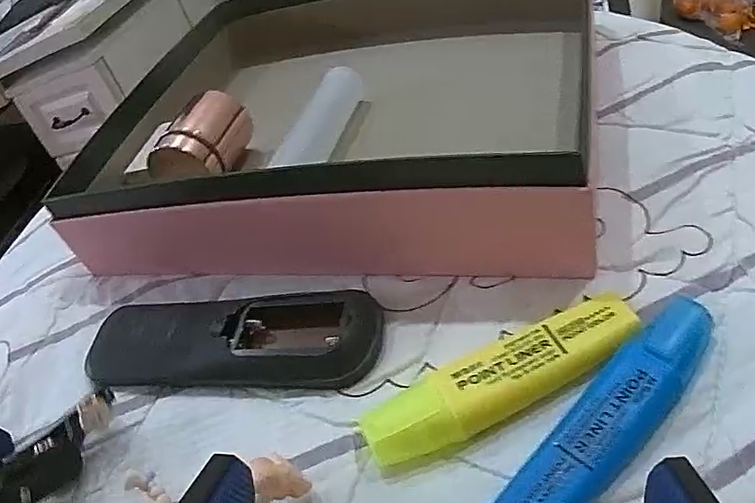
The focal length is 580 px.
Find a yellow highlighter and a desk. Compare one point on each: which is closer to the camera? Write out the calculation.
Yellow highlighter: at (505, 377), depth ~ 19.1 cm
Desk: at (77, 24), depth ~ 72.9 cm
Depths: 19.1 < 72.9
Closer to the camera: yellow highlighter
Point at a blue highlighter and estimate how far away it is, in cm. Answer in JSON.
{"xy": [599, 436], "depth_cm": 17.1}
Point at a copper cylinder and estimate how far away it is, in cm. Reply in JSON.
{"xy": [200, 131], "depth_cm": 28.4}
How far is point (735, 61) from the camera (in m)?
0.304
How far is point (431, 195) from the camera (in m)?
0.209
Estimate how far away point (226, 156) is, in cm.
29.7
